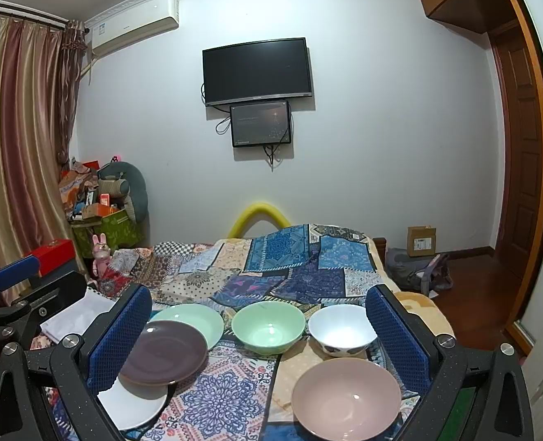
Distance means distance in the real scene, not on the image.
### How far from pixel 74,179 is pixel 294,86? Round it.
1.9 m

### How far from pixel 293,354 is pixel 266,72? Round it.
1.6 m

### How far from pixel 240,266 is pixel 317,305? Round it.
0.5 m

